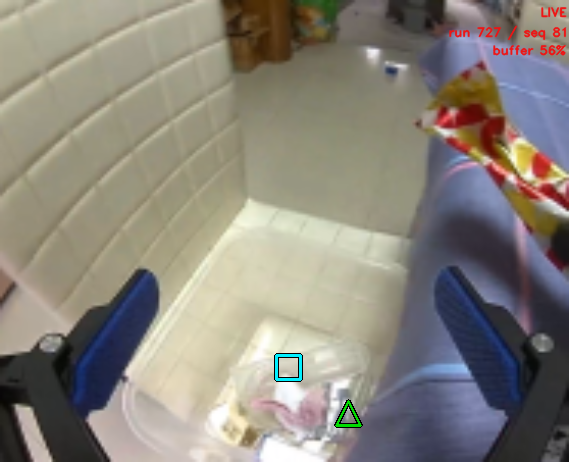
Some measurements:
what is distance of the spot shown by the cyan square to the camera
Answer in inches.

Approximately 15.7 inches.

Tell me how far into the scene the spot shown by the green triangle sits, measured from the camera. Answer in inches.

It's about 14.2 inches away.

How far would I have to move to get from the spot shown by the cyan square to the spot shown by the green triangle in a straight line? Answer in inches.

Best guess: 3.7 inches.

